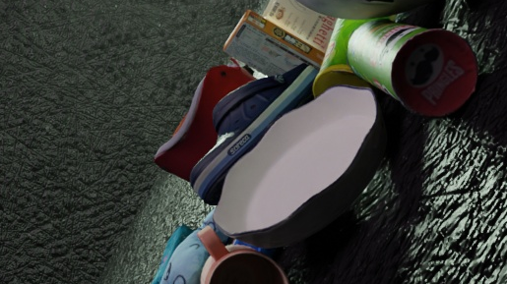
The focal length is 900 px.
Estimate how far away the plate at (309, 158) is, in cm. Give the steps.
Edges: (371, 88), (228, 234)
Actual span across the view ≈ 20.4 cm
Span in pixels = √((371 - 228)² + (234 - 88)²) = 204 px
Distance from the camera = focal length · actual span / span in pixels = 900 · 20.4 / 204 = 90.0 cm
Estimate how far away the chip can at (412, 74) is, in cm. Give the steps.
Edges: (347, 57), (477, 79)
Actual span across the view ≈ 12.2 cm
Span in pixels = √((477 - 347)² + (79 - 57)²) = 132 px
Distance from the camera = focal length · actual span / span in pixels = 900 · 12.2 / 132 = 83.2 cm
